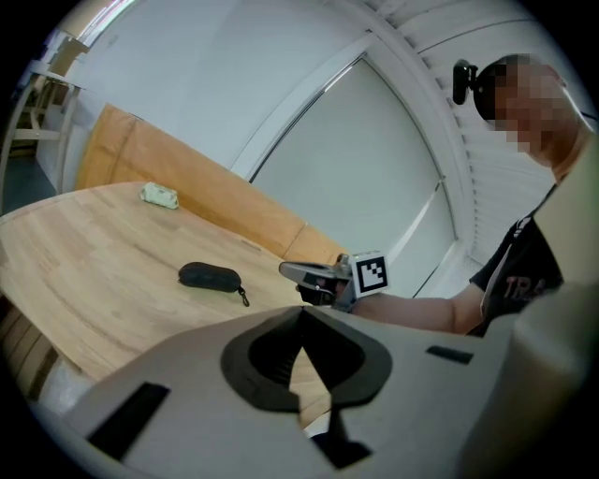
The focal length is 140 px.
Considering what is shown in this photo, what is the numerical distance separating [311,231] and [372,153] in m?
0.870

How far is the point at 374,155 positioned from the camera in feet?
3.352

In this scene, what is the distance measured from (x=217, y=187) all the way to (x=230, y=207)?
0.397 feet

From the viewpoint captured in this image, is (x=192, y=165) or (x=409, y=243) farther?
(x=409, y=243)

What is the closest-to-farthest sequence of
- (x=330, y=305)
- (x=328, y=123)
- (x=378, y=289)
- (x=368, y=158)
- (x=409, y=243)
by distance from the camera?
(x=378, y=289) → (x=330, y=305) → (x=328, y=123) → (x=368, y=158) → (x=409, y=243)

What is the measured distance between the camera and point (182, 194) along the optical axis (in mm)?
579

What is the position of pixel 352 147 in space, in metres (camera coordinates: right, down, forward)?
(0.403, -0.692, 0.948)

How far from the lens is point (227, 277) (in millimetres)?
333

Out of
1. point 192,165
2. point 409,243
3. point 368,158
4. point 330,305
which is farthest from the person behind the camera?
point 409,243

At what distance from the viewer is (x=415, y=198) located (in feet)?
4.385

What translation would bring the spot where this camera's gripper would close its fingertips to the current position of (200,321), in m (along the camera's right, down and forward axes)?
(-0.217, 0.125, 0.124)

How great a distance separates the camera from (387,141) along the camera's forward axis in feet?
3.298

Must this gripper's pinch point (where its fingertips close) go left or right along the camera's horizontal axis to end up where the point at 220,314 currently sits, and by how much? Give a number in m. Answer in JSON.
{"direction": "left", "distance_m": 0.196}

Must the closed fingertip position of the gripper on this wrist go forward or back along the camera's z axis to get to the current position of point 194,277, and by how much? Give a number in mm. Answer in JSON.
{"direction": "forward", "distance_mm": 163}

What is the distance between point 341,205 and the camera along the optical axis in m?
1.100

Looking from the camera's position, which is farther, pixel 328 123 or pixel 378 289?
pixel 328 123

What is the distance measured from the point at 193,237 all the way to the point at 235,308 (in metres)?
0.320

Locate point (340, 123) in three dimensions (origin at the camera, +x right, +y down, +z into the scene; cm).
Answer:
(29.6, -83.5, 85.9)

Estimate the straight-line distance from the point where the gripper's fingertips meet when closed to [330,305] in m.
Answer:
0.140

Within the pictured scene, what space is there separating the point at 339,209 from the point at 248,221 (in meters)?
0.717

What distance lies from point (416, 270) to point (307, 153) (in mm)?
2448

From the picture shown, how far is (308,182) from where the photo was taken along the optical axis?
3.149ft

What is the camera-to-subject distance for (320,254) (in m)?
0.958

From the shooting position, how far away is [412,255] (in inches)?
67.28

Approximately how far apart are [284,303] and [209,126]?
36.46 inches

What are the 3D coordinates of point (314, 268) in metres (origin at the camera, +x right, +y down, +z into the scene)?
(0.022, 0.053, 0.225)

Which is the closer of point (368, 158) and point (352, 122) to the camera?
point (352, 122)
